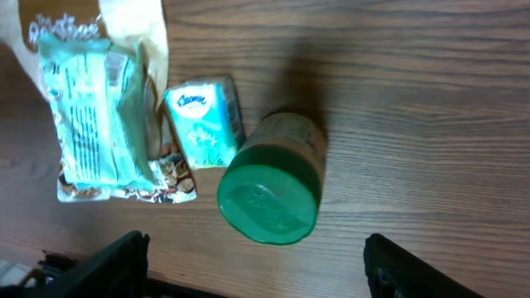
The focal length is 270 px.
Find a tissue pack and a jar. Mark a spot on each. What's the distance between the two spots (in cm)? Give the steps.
Tissue pack: pixel (203, 120), depth ≈ 21.8 cm
Jar: pixel (269, 199), depth ≈ 16.4 cm
Gap across the image ≈ 7.5 cm
Depth gap = 21.8 − 16.4 = 5.4 cm
Distance = √(gap across the image² + depth gap²) = √(7.5² + 5.4²) = 9.2 cm
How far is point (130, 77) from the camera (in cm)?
20.4
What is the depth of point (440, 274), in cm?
6.5
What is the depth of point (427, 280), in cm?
6.3
